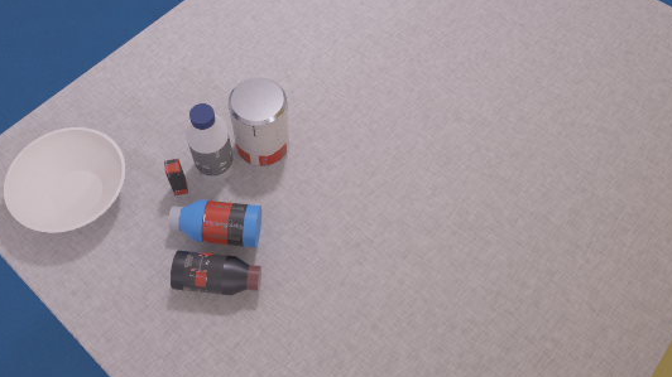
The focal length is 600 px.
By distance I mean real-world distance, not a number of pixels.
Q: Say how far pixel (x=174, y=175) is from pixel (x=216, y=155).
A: approx. 2.3 inches
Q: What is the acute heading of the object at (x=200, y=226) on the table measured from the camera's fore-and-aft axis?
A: approx. 90 degrees
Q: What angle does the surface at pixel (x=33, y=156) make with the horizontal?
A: approx. 56 degrees
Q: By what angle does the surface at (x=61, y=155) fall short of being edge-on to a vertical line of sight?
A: approx. 43 degrees
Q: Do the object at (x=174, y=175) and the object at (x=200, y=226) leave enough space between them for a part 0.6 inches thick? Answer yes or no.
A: yes
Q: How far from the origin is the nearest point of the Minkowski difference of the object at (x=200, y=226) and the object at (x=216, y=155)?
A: approx. 1.7 inches
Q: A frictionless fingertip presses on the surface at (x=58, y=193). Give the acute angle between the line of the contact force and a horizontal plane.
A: approx. 89 degrees
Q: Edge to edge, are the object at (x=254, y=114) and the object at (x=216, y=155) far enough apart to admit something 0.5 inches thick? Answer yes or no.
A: no
